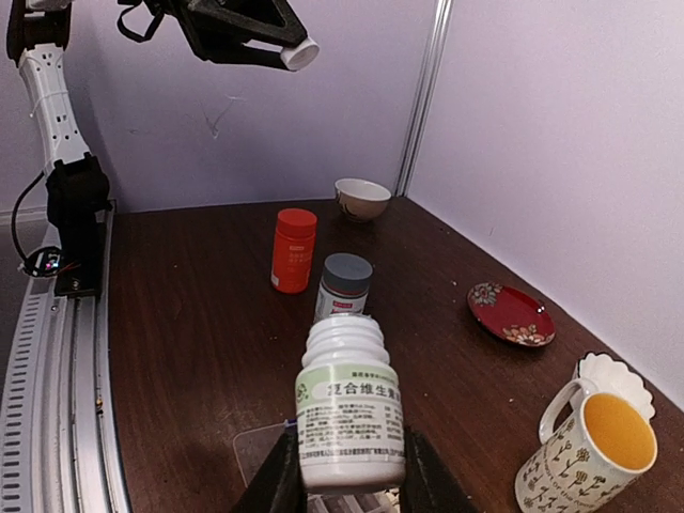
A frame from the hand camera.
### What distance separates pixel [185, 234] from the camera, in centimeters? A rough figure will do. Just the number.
58

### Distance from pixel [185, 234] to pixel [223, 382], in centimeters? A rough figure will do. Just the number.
32

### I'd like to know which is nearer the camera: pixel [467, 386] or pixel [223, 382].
pixel [223, 382]

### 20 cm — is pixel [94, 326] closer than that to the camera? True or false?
false

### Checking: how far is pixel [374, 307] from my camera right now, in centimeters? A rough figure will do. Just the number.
51

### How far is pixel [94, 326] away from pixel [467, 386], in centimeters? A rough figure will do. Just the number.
45

